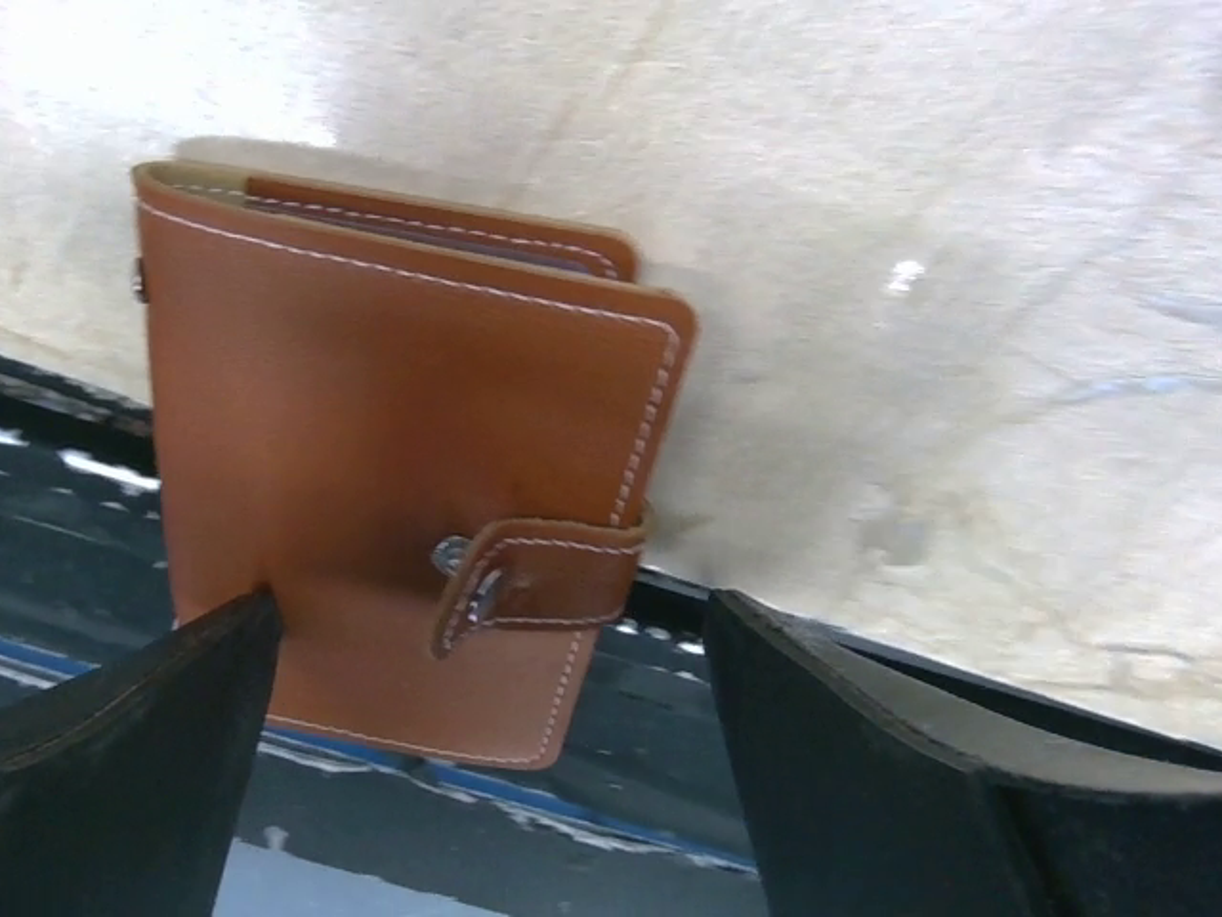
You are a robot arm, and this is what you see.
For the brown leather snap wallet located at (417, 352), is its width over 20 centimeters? no
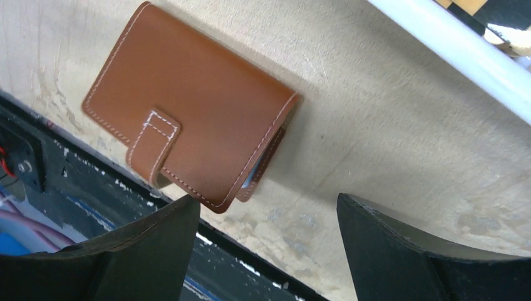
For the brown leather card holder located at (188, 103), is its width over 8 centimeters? yes
